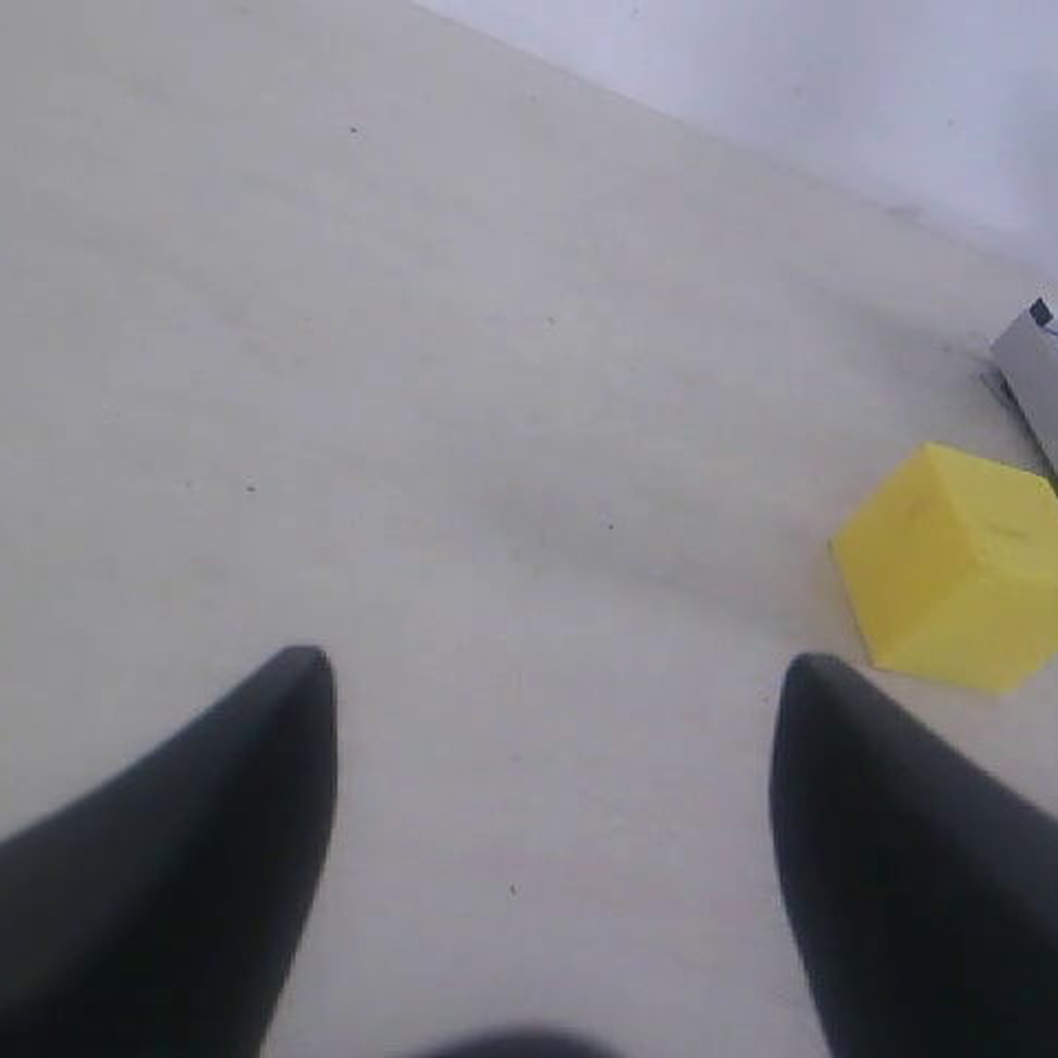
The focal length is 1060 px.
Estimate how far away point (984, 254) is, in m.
0.723
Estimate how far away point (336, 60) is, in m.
0.525
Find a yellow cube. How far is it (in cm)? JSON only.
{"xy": [970, 578], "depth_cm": 35.3}
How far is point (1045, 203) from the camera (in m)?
0.708
